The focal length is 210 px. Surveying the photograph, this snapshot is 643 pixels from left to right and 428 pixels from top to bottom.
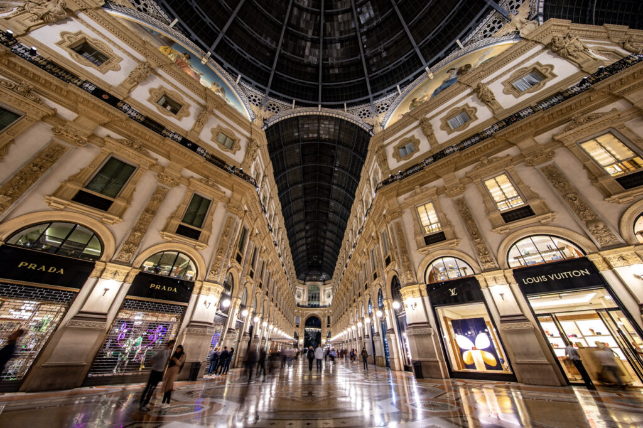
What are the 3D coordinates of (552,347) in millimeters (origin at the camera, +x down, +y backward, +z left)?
(4864, -7648, -8372)

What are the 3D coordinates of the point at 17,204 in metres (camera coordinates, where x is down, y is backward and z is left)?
(-0.33, -7.54, 10.86)

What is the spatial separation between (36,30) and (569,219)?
2566 cm

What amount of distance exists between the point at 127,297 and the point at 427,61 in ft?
88.7

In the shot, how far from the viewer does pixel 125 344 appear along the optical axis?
27.7 feet

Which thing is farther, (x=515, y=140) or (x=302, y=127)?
(x=302, y=127)

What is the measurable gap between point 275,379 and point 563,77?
69.1 feet

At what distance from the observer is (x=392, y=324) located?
13445mm

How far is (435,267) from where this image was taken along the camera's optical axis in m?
11.1

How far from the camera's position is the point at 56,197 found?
27.0ft

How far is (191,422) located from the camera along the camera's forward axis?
3.48m

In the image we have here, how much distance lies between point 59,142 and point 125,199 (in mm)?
3297

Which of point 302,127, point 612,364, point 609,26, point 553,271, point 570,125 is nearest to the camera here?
point 612,364

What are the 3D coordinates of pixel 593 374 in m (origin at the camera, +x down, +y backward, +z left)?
(5.35, -7.04, -9.08)

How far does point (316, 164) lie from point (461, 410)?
86.5ft

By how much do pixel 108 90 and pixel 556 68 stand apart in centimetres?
2435

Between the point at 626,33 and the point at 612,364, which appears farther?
the point at 626,33

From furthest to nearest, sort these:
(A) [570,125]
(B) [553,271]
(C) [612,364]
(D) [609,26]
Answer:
(D) [609,26] → (A) [570,125] → (B) [553,271] → (C) [612,364]

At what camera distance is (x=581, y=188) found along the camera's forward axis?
877 cm

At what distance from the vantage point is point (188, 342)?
9148 mm

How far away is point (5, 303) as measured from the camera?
6754 mm

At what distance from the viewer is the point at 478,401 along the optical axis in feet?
16.0

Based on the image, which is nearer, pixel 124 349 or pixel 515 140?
pixel 124 349
